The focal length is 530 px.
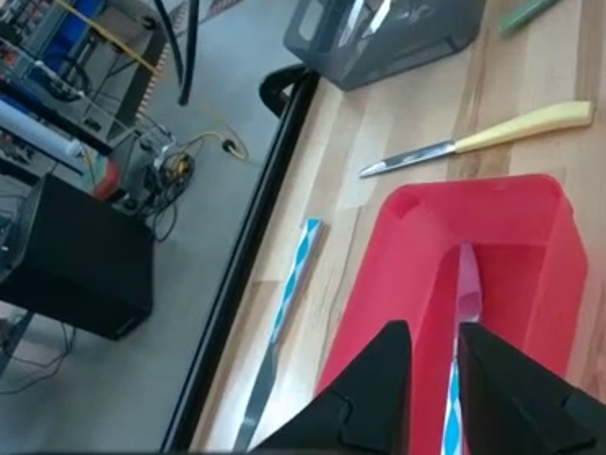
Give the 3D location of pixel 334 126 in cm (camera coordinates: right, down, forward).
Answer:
(3.6, -10.7, 56.9)

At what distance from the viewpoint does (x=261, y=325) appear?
48.9 centimetres

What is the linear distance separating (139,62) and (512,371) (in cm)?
488.9

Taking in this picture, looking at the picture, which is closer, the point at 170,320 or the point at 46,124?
the point at 170,320

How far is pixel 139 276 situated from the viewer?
2.711m

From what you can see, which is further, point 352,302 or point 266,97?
point 266,97

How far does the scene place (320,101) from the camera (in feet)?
2.022

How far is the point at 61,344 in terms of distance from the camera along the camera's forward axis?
10.266 ft

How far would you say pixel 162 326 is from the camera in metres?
2.454

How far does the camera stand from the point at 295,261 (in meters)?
0.489

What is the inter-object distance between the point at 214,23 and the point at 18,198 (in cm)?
180.0

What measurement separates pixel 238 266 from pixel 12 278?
81.70 inches

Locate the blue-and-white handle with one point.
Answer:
(450, 429)

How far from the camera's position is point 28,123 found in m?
3.537

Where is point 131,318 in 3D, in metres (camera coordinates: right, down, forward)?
(-0.781, 0.426, 2.577)

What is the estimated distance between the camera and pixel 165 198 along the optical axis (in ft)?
10.352

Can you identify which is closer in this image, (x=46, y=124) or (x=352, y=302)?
(x=352, y=302)

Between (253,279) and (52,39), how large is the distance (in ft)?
13.848
